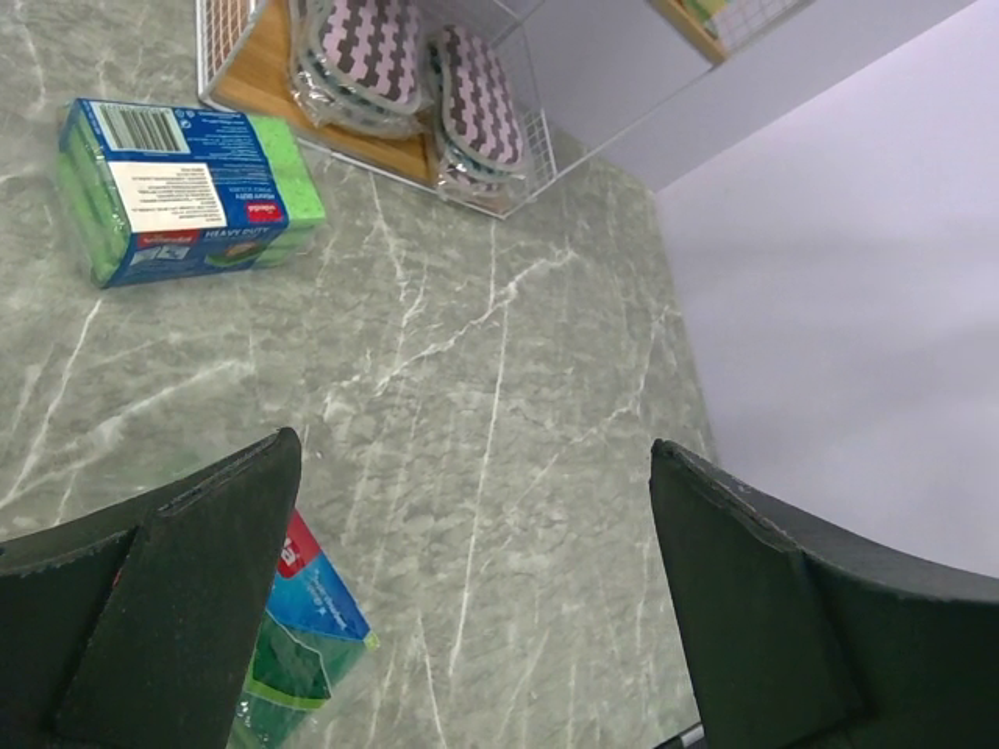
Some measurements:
Operator: How wide is the blue-green sponge pack at (175, 191) where the fingers would close on it? (Unit: inches)
Robot: 3.6
Operator: Roughly how long would you say the blue-green sponge pack at (175, 191) is? (Unit: inches)
Robot: 5.2
